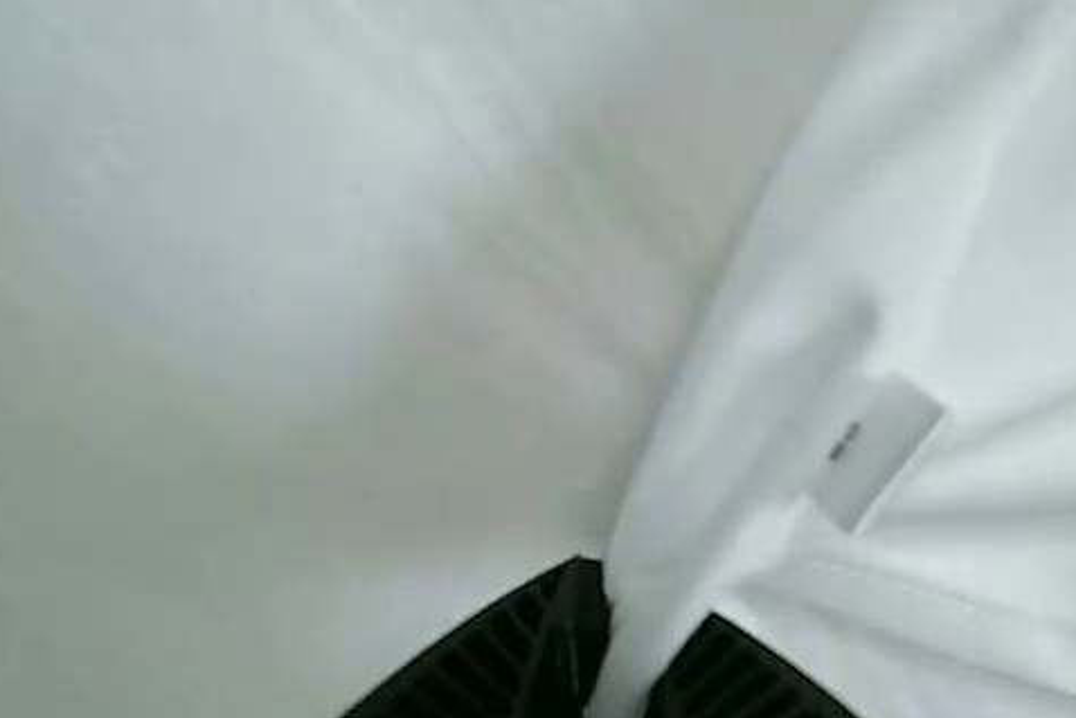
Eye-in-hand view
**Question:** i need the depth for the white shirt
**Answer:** 0.153 metres.

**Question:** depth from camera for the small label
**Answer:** 0.153 metres.

